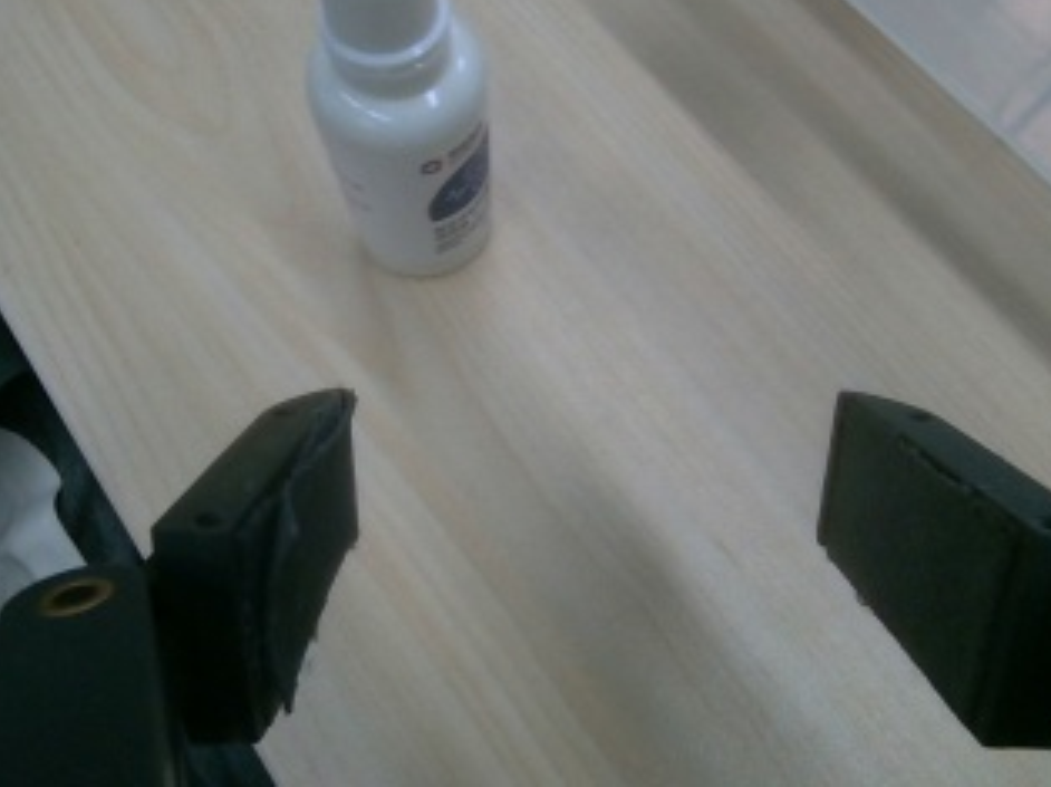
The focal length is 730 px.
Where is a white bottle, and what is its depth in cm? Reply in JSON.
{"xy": [396, 58], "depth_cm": 11.0}
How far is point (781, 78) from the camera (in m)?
0.183
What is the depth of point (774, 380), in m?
0.160
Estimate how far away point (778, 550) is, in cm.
14.9
